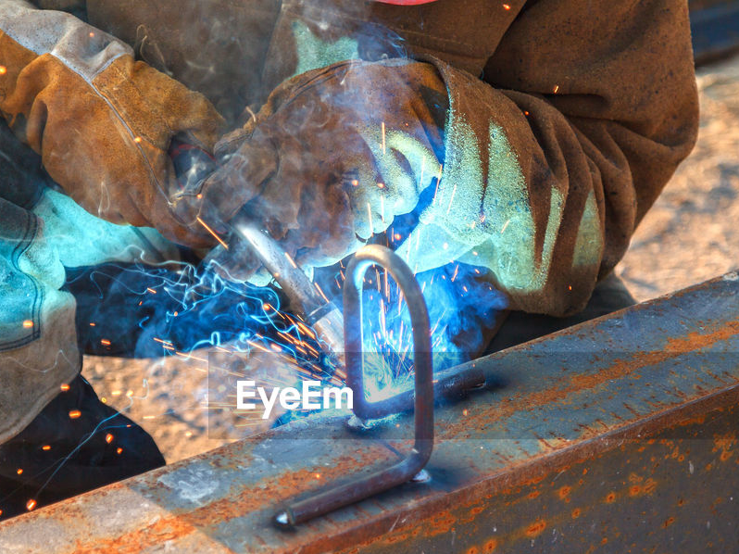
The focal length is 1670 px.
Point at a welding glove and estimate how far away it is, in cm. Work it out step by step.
Pixel: (331, 157)
Edges: (213, 223), (445, 90)
Apparent size = √((445 − 213)² + (223 − 90)²) = 267 px
True size ≈ 17.8 cm
Depth = focal length × true size ÷ apparent size = 1670 × 17.8 ÷ 267 = 111.3 cm
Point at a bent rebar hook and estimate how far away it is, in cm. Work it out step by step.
Pixel: (391, 404)
Edges: (357, 501), (407, 266)
Apparent size = √((407 − 357)² + (501 − 266)²) = 240 px
True size ≈ 12.8 cm
Depth = focal length × true size ÷ apparent size = 1670 × 12.8 ÷ 240 = 89.1 cm
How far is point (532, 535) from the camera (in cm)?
96.0
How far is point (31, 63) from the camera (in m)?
1.13
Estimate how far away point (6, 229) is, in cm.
115.0
